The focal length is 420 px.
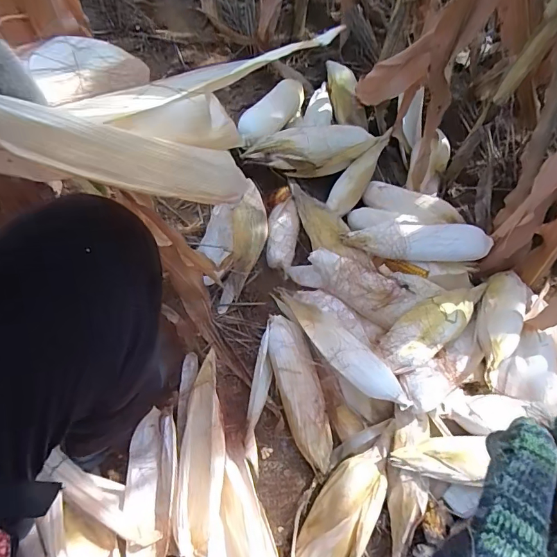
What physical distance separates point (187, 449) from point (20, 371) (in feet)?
0.962

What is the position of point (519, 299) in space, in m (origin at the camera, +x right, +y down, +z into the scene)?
(0.405, 0.036, 0.709)

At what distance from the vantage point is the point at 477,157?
1004mm

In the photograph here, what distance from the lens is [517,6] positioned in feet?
2.415

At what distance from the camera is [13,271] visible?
0.342 meters

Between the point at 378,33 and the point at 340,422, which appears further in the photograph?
the point at 378,33

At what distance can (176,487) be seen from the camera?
0.587 metres

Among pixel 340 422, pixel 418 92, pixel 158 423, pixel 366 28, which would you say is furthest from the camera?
pixel 366 28

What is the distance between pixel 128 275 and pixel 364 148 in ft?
2.227

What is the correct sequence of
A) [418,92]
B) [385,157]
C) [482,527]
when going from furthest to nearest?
[385,157] > [418,92] > [482,527]

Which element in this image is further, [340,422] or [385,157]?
[385,157]

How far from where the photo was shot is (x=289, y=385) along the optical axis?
67.9 cm

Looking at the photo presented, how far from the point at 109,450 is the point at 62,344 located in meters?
0.272

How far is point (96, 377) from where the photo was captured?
41.6 cm

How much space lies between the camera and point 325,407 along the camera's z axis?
69.1cm

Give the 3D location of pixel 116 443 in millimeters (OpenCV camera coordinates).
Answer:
(-228, 233, 594)

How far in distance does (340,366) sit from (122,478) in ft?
1.158

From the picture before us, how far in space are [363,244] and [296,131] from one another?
286 mm

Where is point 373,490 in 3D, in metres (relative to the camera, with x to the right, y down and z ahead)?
(0.139, 0.311, 0.619)

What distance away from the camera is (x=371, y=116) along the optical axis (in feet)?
3.593

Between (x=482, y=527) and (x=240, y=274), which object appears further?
(x=240, y=274)

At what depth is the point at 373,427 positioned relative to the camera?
672 mm

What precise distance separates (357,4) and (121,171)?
115.2 centimetres
